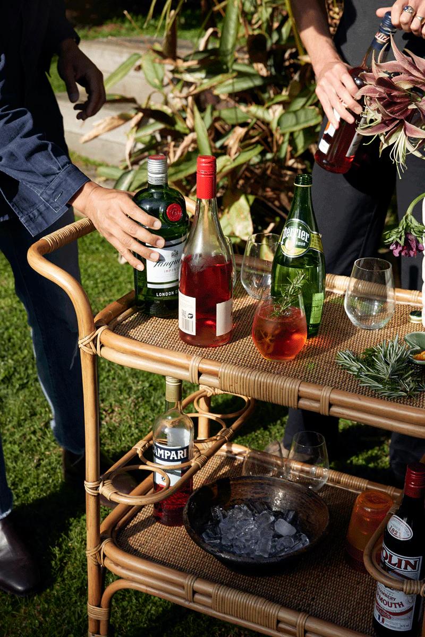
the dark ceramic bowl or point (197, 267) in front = Point (197, 267).
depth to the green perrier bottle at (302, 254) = 1.74 m.
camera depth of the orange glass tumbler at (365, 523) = 1.82 m.
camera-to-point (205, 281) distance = 1.69 m.
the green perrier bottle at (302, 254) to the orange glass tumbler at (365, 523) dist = 0.49 m.
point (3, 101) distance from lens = 1.78 m.
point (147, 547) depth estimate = 1.87 m.
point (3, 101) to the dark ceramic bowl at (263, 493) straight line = 0.86 m.
